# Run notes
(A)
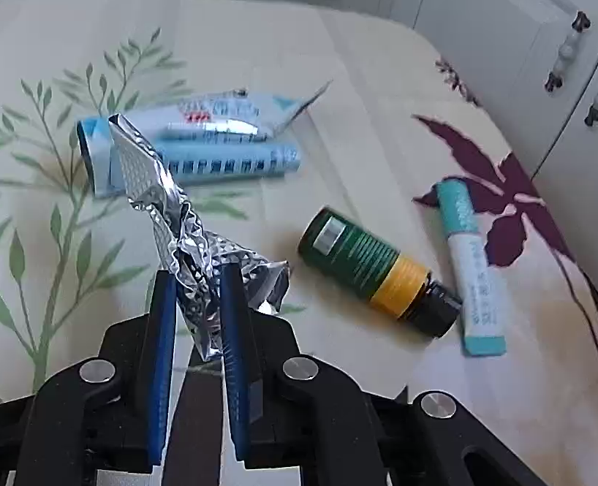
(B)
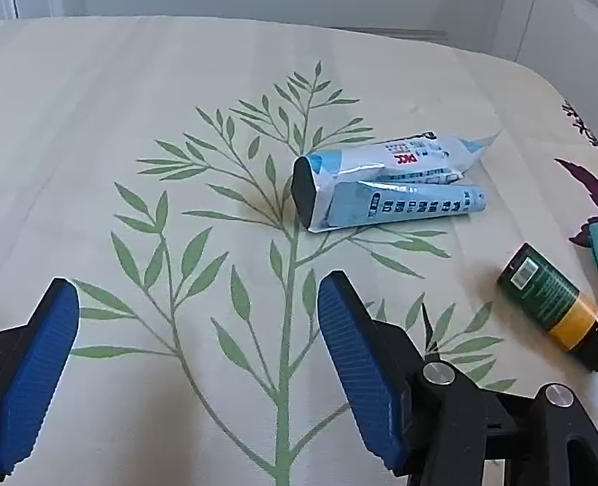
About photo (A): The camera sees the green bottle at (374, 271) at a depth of 17.0 cm.
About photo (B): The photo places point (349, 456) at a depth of 14.1 cm.
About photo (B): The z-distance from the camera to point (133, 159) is 21.7 cm.
